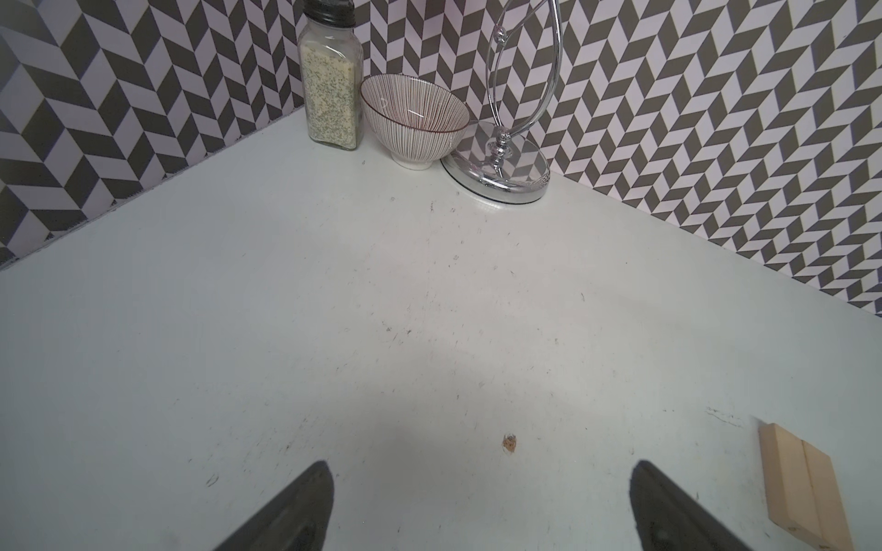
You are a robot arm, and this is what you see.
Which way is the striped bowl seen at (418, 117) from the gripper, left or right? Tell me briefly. Hmm, left.
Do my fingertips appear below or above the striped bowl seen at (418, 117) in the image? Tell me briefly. In the image, the fingertips are below the striped bowl seen at (418, 117).
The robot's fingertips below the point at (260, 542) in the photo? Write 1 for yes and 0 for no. 0.
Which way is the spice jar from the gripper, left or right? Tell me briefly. Hmm, left.
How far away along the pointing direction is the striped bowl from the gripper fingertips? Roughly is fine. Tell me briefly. Looks like 373 mm.
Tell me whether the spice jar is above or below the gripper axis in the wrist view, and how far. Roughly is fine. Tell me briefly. That's 147 mm up, gripper frame.
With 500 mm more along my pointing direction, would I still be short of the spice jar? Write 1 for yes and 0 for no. 0
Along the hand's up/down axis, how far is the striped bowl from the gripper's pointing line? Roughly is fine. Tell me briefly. 105 mm up in the wrist view.
